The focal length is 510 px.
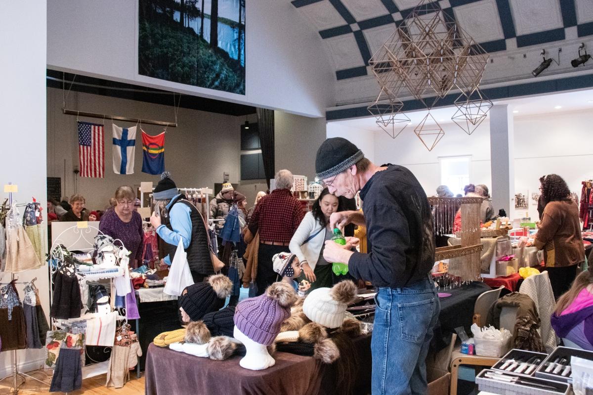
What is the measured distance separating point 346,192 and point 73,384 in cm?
304

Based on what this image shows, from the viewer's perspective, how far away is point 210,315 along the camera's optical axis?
95.9 inches

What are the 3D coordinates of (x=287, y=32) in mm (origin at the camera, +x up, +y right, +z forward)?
(3368, -177, 10508)

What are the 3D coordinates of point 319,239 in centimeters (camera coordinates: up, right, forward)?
(-31, 17, 377)

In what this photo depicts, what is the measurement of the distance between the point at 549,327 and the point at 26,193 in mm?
4278

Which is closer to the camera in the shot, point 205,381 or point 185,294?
point 205,381

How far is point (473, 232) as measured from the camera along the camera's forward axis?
3920 mm

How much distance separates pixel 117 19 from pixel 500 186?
732 centimetres

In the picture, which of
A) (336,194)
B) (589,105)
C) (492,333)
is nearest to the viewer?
(336,194)

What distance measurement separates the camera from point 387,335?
6.39 ft

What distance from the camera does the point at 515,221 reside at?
6609 mm

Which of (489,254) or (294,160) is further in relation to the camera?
(294,160)

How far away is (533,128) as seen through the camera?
11117 mm

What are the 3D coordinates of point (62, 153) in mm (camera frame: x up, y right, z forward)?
(1023, -5440, 11938)

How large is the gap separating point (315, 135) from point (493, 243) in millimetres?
7726

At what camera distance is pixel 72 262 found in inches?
155

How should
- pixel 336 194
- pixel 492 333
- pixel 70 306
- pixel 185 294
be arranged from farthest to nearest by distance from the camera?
pixel 70 306 → pixel 492 333 → pixel 185 294 → pixel 336 194

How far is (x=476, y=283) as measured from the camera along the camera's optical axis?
4000 mm

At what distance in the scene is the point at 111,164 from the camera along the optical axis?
13047mm

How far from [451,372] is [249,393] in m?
1.56

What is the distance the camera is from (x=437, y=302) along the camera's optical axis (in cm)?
204

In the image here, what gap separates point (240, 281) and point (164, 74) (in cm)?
340
